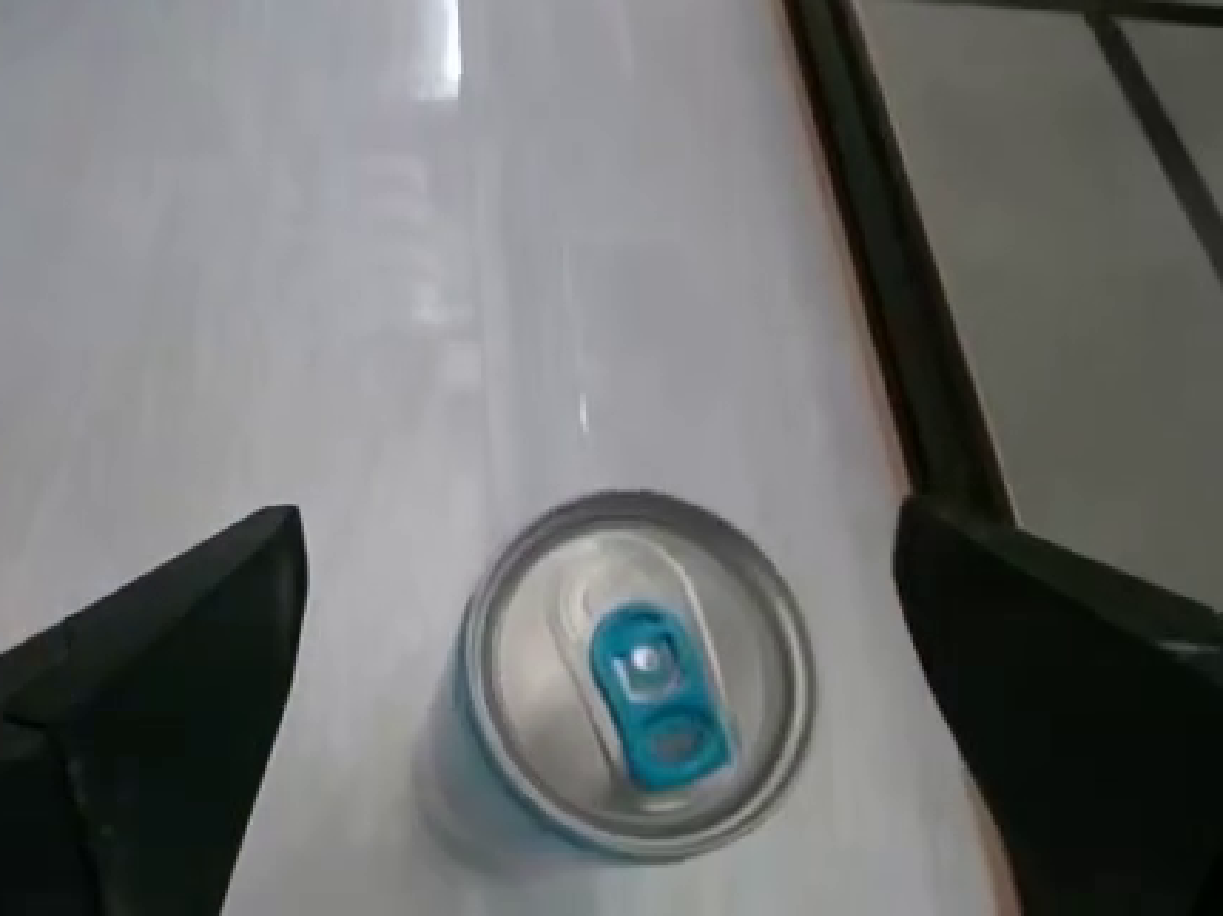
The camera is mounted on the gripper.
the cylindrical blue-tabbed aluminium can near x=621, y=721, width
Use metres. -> 0.053 meters, roughly.
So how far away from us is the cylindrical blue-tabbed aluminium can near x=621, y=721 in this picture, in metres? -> That's 0.129 meters.
